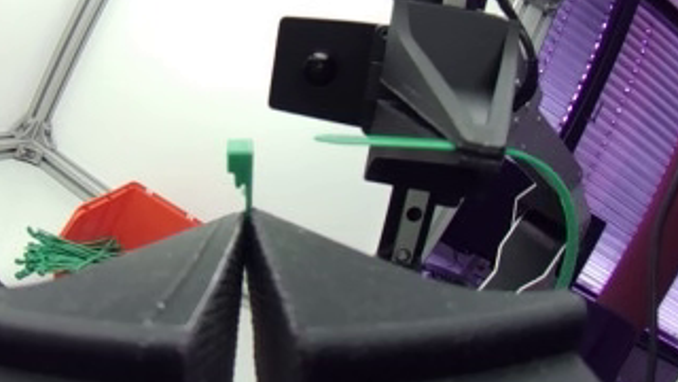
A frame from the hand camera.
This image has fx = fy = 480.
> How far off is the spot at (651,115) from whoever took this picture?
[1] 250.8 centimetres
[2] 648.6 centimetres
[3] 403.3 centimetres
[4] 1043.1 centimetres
[1] 250.8 centimetres
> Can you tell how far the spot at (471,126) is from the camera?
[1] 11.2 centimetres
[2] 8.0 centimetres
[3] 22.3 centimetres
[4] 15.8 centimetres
[1] 11.2 centimetres
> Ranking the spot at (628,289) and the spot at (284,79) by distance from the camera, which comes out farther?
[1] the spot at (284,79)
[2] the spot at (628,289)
[2] the spot at (628,289)
